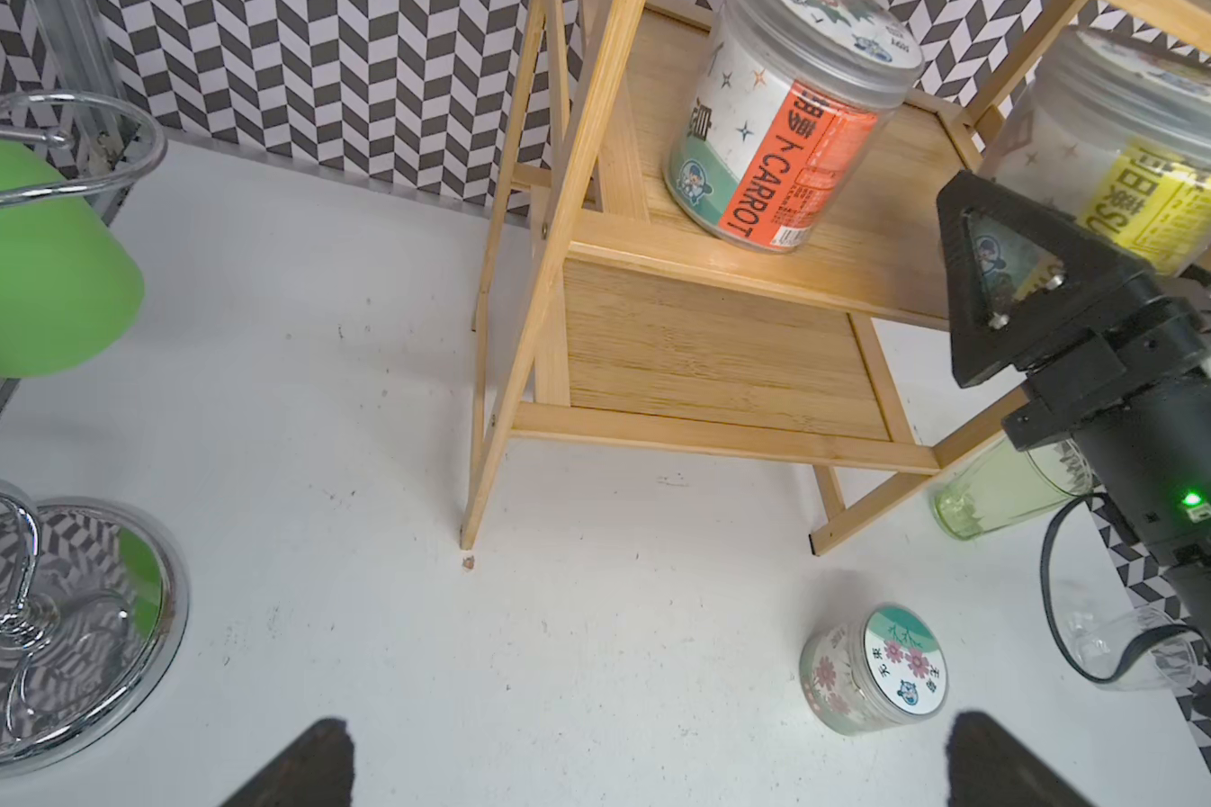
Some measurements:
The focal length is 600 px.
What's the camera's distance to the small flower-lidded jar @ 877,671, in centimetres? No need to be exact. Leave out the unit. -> 45
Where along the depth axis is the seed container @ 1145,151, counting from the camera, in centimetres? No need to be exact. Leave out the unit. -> 23
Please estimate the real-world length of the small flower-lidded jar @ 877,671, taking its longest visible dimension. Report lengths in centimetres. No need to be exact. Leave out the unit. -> 11
